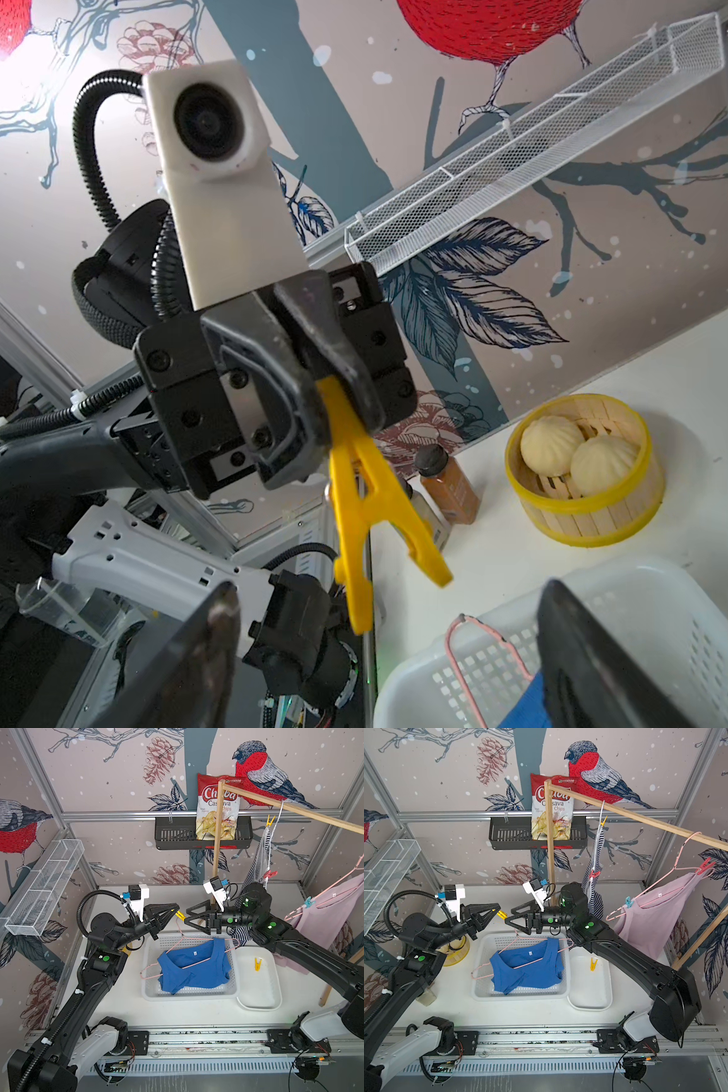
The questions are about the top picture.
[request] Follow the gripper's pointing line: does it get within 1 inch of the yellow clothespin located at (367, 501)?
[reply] yes
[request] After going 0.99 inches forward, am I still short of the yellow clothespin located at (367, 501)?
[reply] no
